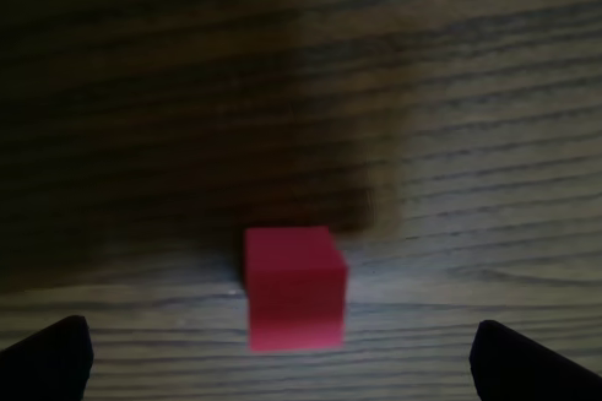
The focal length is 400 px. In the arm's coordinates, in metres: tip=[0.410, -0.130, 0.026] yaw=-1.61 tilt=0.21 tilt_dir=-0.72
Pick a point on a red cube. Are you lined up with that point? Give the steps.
Red cube: pixel (296, 287)
Spot straight below the gripper: (274, 327)
Error right in the image: about 0.005 m
Error up in the image: about 0.011 m
Image right, in the arm's axes = (cos(yaw), sin(yaw)) = (cos(-1.61), sin(-1.61)) = (-0.039, -0.999)
Image up, in the arm's axes = (-sin(yaw), cos(yaw)) = (0.999, -0.039)
Move = error right * image right + error up * image up = 0.005 * (-0.039, -0.999) + 0.011 * (0.999, -0.039) = (0.011, -0.005) m
New position = tip + move = (0.410, -0.130) + (0.011, -0.005) = (0.421, -0.135) m
Length of the move = sqrt(0.011^2 + (-0.005)^2) = 0.012 m
Lined up (within 0.02 m)? 0.012 < 0.02, so yes
